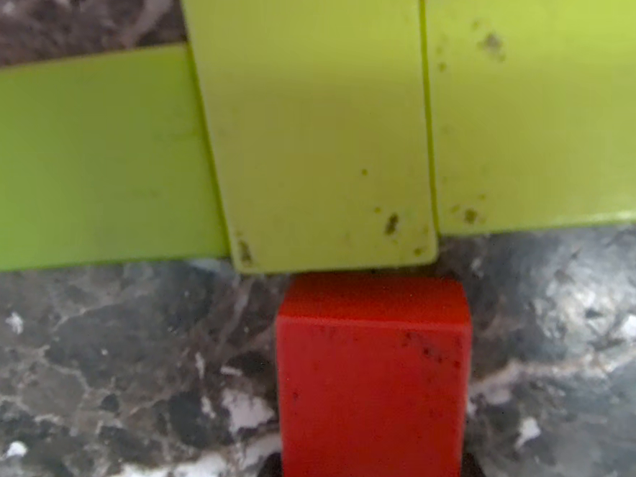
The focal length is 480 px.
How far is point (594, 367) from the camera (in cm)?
8.6
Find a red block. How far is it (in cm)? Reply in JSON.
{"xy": [375, 337], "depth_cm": 7.1}
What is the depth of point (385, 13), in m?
0.06
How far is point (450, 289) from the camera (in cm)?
8.0
